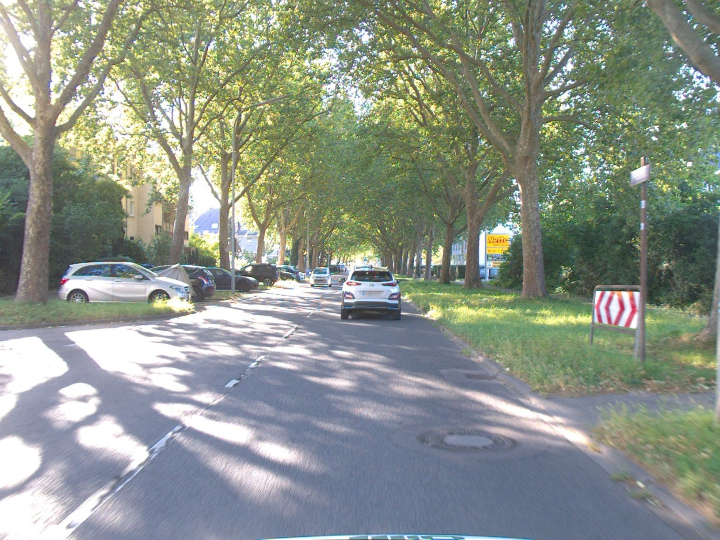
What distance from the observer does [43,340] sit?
14701 millimetres

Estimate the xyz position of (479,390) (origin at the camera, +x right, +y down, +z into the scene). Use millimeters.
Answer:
(1605, 1549, 9791)

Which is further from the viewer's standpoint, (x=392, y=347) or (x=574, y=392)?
(x=392, y=347)

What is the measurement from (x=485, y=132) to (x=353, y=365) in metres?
20.3

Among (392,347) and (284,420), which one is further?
(392,347)

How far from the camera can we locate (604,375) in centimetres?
968

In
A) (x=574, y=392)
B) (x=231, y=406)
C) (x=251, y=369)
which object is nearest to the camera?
(x=231, y=406)

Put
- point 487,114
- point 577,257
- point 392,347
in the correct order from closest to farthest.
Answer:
1. point 392,347
2. point 487,114
3. point 577,257

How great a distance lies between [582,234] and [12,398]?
36568 millimetres

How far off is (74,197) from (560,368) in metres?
30.7

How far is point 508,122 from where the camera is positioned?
3141cm

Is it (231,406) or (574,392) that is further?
(574,392)

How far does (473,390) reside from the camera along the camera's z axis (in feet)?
31.5

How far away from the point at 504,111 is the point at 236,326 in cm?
1661

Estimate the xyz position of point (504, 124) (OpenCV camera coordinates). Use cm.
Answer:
(612, -588, 3075)

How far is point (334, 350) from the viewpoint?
14.0 m

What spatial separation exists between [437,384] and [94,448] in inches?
210

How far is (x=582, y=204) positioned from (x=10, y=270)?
2821 centimetres

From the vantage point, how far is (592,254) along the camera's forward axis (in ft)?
130

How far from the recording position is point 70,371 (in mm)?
10610

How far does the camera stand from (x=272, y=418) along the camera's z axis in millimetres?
7550

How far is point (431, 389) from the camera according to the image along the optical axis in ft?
32.1

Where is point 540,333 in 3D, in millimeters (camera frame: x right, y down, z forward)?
(3792, 1273, 15267)
